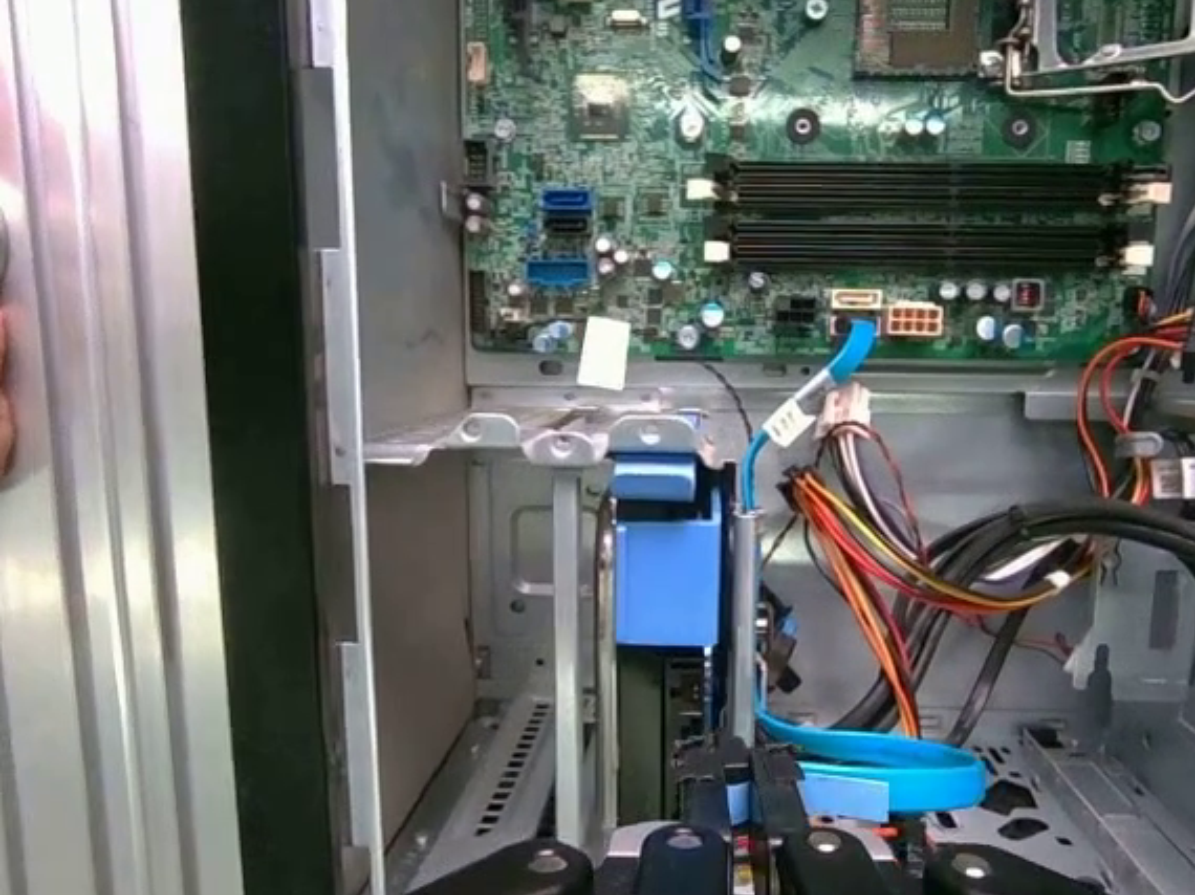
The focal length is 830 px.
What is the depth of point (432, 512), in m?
0.28
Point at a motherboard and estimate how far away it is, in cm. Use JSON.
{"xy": [739, 156], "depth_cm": 29.1}
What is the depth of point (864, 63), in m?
0.28
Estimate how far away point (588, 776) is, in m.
0.19
